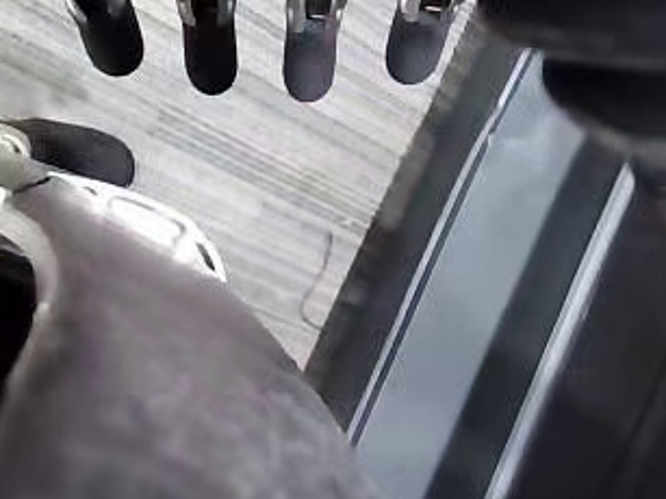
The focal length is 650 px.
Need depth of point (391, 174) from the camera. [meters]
0.699
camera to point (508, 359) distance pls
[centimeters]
63.9
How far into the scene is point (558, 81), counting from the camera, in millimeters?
80
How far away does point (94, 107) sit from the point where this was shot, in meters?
0.567
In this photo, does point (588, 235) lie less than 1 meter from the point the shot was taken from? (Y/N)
Y
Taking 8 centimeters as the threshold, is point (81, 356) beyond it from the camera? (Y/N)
Y
